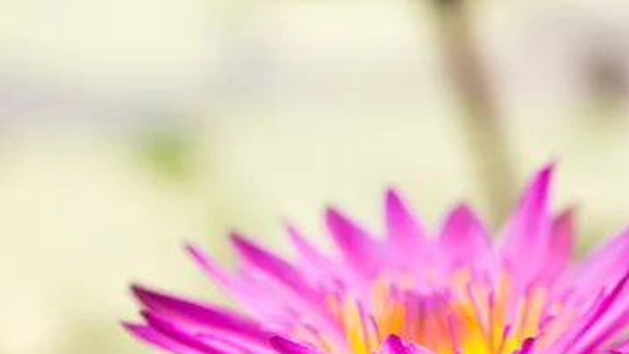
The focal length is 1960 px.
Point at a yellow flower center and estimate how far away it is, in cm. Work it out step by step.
Pixel: (441, 320)
Edge pixels: (342, 324), (541, 317)
Size in the image = sqrt((541 - 342)**2 + (324 - 317)**2) = 199 px
Physical size ~ 3.7 cm
Distance from the camera = focal length * physical size / size in the image = 1960 * 3.7 / 199 = 36.4 cm
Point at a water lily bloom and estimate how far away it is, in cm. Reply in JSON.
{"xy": [430, 345], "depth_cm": 35.7}
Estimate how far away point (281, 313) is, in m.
0.361
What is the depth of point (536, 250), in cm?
37.6
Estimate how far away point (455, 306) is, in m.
0.361
